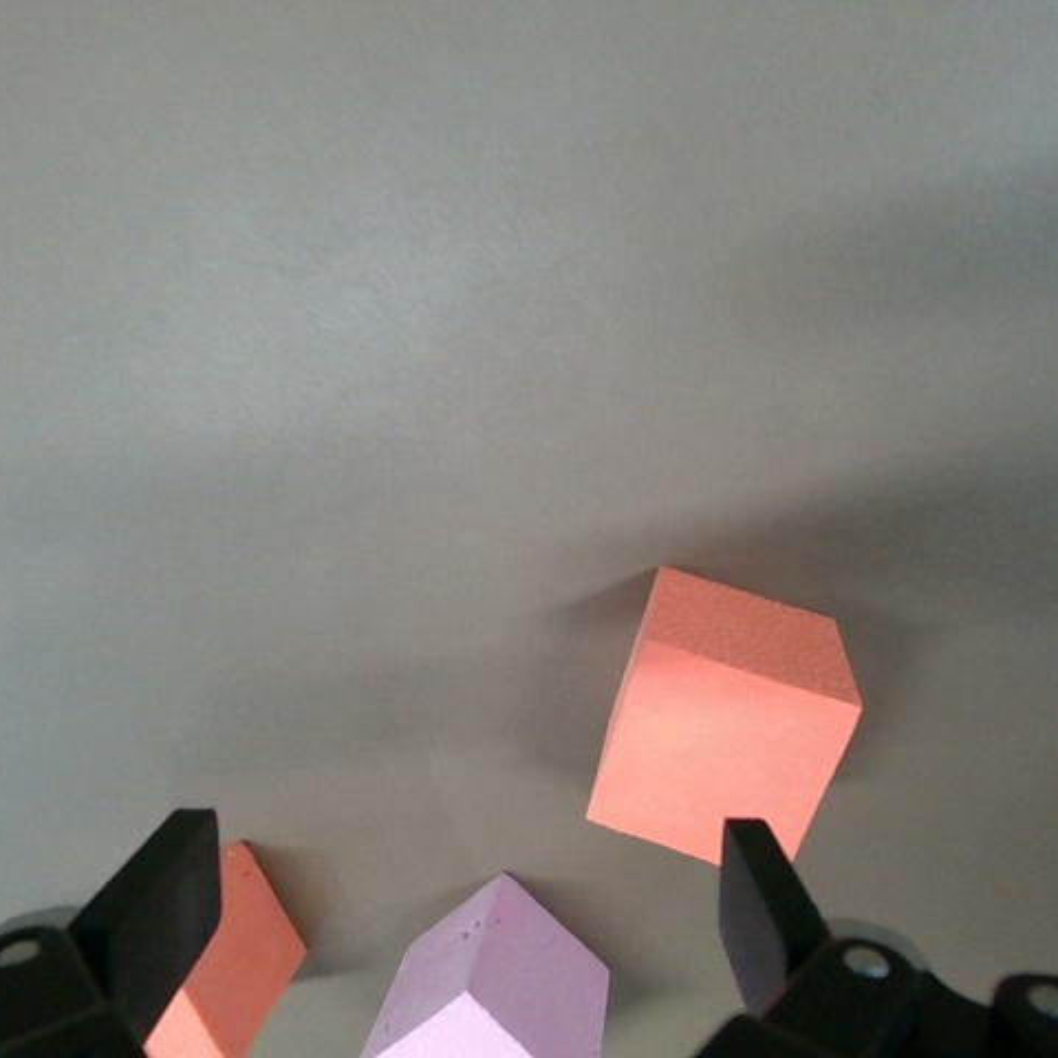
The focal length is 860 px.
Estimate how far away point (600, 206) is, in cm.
25.7
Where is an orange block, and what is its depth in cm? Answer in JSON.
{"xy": [735, 715], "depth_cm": 23.1}
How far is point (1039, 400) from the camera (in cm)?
25.0
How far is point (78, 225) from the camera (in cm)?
28.9
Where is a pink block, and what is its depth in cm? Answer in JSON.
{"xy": [497, 981], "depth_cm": 28.9}
